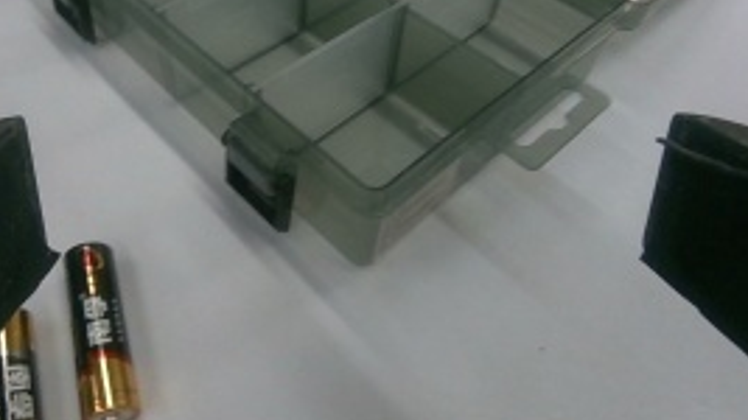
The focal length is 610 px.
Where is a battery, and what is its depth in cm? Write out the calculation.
Pixel: (107, 387)
Opposite edges: (73, 339), (126, 334)
Size in the image = √((126 − 73)² + (339 − 334)²) = 53 px
Real size ≈ 1.3 cm
Distance from the camera = focal length × real size ÷ size in the image = 610 × 1.3 ÷ 53 = 15.0 cm
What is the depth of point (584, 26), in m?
0.223
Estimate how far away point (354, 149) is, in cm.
21.3
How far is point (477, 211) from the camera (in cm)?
19.7
